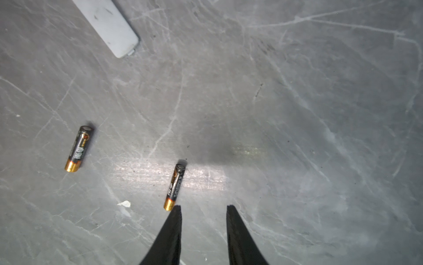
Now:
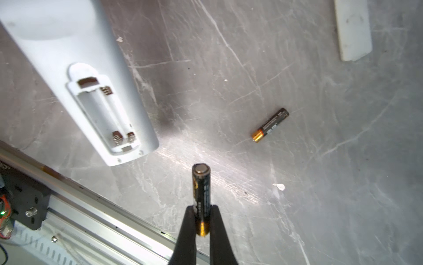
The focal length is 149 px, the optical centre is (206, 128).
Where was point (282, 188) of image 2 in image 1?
[128, 205]
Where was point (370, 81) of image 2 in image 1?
[155, 70]
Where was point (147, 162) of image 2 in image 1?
out of view
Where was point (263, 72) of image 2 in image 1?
[51, 94]
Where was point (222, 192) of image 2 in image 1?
[74, 232]
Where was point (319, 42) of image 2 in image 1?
[90, 46]
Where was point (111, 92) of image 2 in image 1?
out of view
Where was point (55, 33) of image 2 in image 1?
out of view
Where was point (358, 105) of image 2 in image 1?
[156, 97]
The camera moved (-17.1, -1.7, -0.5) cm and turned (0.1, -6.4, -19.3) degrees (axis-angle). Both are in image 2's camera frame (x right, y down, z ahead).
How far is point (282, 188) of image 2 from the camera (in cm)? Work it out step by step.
Match in image 1: (128, 205)
Lens distortion: small, but non-square pixels can throw off triangulation
Depth by eye ~ 16.9 cm
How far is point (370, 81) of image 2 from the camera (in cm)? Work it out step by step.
Match in image 1: (155, 70)
Lens distortion: small
With the camera's turn undone = (155, 70) rotated by (-0.1, 6.4, 19.3) degrees = (194, 61)
Shift in x = 194 - 370 = -176 px
Pixels from centre = 194 - 206 = -12 px
Depth = (focal length * move right - pixels from centre * move ahead) / shift = (149 * (-17.1) - (-12) * (-0.5)) / (-176) = (-2547.9 - 6) / (-176) = -2553.9 / (-176) = 14.5 cm
